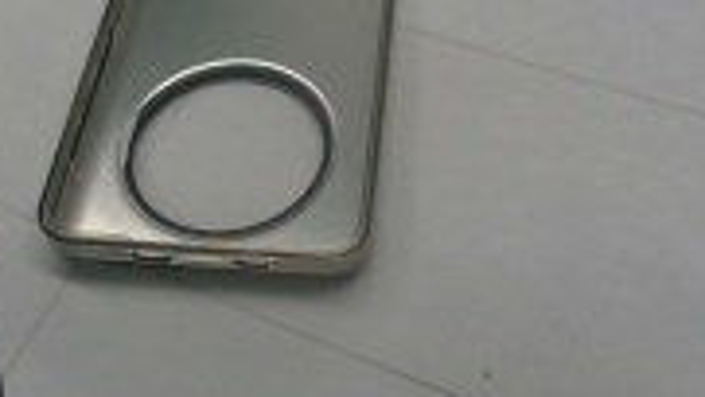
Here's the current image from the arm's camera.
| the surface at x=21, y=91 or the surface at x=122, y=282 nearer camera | The surface at x=122, y=282 |
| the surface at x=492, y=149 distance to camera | 0.217 metres |
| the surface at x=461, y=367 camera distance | 0.188 metres |
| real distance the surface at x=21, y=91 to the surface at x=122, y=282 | 0.071 metres |
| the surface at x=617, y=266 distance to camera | 0.199 metres |
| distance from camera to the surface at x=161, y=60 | 0.239 metres |
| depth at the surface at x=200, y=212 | 0.213 metres |
